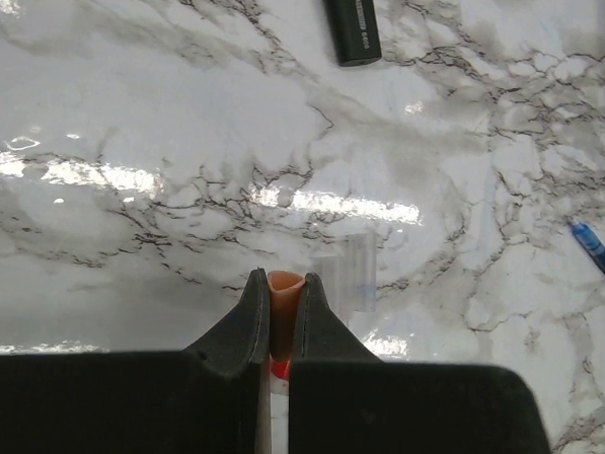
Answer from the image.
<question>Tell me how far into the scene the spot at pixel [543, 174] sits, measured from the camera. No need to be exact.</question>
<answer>About 26cm.</answer>
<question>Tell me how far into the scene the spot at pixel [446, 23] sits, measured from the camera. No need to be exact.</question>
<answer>About 23cm.</answer>
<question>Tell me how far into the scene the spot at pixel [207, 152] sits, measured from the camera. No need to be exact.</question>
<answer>About 18cm.</answer>
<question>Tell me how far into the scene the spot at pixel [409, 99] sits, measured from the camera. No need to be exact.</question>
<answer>About 22cm.</answer>
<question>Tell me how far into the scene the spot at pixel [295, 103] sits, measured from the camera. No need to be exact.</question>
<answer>About 20cm.</answer>
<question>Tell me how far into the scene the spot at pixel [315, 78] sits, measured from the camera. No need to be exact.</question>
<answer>About 20cm.</answer>
